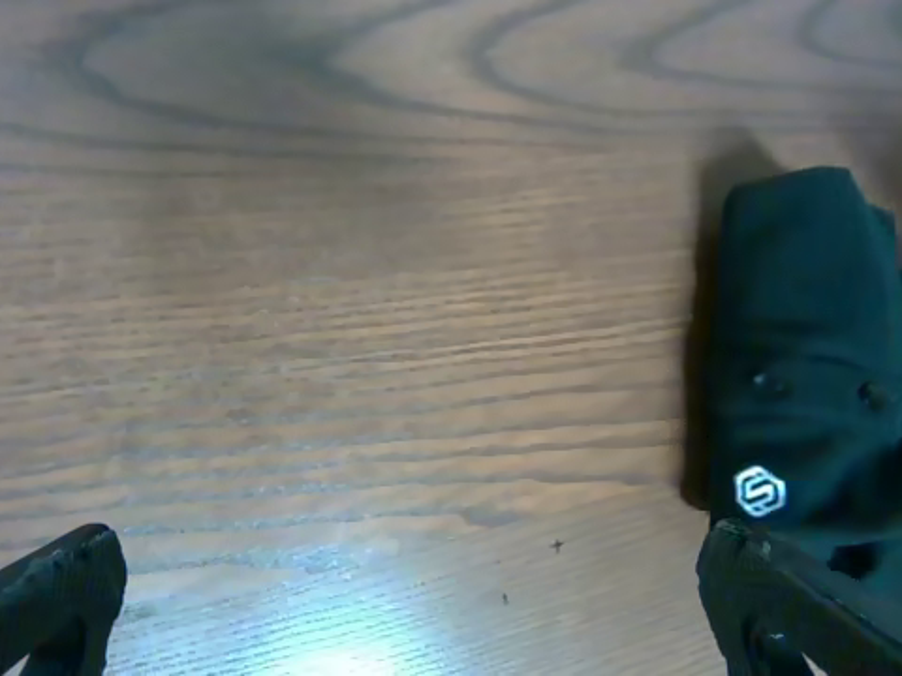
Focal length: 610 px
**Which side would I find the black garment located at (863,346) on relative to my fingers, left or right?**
Right.

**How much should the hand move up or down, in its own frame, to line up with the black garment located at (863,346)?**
Down: 0.061 m.

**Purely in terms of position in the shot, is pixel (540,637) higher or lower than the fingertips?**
Lower.

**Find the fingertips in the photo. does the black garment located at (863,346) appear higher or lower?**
Higher.

